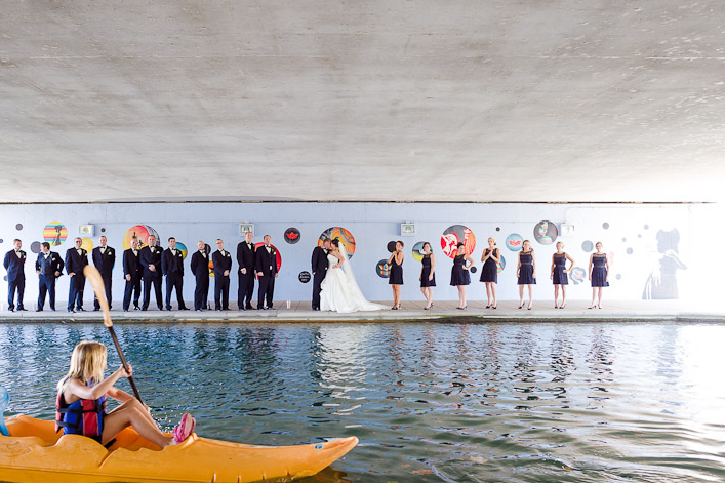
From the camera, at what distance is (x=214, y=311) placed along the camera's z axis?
647 inches

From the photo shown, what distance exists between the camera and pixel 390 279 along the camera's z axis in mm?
17512

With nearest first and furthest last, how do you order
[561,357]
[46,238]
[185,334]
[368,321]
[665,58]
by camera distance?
[665,58]
[561,357]
[185,334]
[368,321]
[46,238]

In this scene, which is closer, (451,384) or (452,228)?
(451,384)

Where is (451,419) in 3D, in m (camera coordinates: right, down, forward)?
(0.86, 1.73, 5.85)

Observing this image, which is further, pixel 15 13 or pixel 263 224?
pixel 263 224

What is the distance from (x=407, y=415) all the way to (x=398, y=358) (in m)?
3.30

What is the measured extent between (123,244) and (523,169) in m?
13.2

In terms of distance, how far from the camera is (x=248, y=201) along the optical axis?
19.8 m

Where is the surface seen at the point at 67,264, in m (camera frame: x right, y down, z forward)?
(-8.24, 0.63, 16.35)

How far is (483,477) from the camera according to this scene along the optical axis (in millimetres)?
4388

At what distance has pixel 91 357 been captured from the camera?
4366 millimetres

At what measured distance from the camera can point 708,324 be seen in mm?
15109

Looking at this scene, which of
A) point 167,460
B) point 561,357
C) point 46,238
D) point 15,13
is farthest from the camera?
point 46,238

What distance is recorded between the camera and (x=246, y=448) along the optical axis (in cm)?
435

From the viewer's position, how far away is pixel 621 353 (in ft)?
33.2

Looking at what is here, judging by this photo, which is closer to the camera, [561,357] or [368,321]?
[561,357]

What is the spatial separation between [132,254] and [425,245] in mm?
8479

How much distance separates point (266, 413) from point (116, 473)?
6.61 feet

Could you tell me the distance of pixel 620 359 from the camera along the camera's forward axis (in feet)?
31.1

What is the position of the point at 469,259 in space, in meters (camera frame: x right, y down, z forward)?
(3.63, 0.64, 20.88)

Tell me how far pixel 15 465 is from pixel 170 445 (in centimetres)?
110

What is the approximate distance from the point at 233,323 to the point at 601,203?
1368cm
